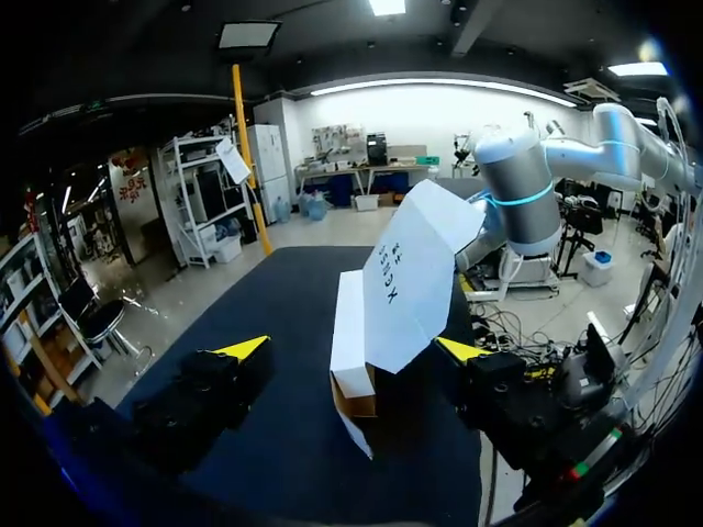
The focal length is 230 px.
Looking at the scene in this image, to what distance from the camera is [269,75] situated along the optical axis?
143.54 inches

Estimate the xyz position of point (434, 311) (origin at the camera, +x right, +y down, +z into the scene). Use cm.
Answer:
(6.0, 4.0, 16.2)

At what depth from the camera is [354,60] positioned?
3.320m

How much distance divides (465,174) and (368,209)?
6.225 ft

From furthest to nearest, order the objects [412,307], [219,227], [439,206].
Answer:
1. [219,227]
2. [439,206]
3. [412,307]

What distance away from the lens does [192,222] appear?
242.4cm

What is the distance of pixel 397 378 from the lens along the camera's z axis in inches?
13.53

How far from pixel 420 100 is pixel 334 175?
240.6 centimetres

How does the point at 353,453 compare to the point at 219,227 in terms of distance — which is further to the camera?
the point at 219,227

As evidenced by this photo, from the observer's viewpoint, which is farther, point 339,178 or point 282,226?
point 339,178

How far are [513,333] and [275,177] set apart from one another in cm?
434.6

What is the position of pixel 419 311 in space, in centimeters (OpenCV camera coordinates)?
(5.4, 4.4, 18.2)

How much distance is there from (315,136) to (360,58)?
2.044 m

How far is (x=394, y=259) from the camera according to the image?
26.4cm

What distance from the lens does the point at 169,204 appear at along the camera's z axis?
2.501m

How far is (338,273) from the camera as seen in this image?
687 mm

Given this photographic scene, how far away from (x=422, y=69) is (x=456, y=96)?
0.923 meters

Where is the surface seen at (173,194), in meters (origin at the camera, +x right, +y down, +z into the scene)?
(-2.609, -0.905, 2.524)

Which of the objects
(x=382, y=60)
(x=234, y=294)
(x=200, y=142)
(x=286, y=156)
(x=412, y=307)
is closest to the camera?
(x=412, y=307)

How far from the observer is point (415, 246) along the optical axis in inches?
8.94

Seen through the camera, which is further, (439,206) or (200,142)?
(200,142)

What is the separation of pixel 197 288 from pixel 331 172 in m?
3.208

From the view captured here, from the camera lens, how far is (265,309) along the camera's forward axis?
0.559 meters
